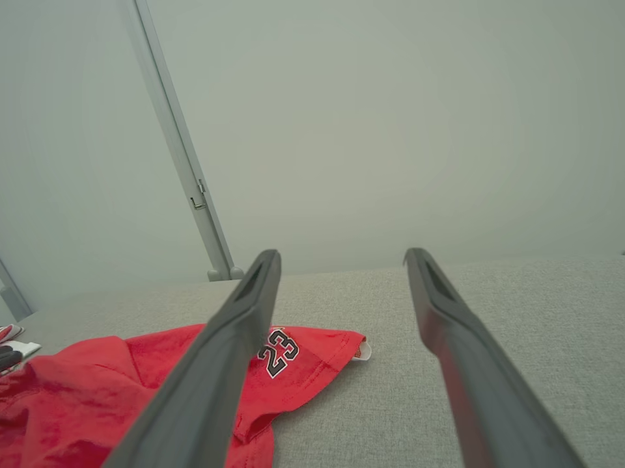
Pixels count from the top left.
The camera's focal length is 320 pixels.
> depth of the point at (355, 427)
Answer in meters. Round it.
~0.23 meters
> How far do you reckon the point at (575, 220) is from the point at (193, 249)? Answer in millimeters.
~878 millimeters
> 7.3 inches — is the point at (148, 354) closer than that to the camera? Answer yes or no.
No
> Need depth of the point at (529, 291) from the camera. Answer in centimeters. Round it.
~33 centimeters
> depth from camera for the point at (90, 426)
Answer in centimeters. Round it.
~23 centimeters
